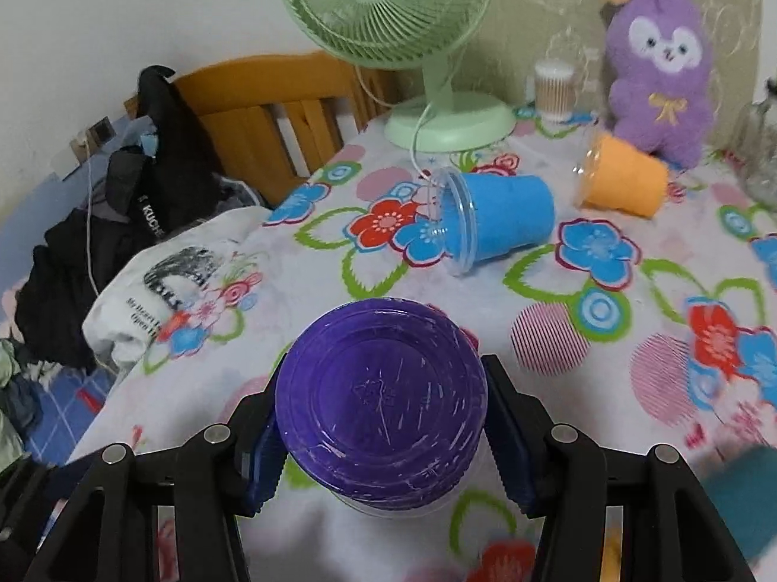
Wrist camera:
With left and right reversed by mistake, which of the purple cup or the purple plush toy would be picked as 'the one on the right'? The purple cup
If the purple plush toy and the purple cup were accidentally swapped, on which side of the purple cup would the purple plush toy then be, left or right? Left
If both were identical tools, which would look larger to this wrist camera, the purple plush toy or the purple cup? The purple cup
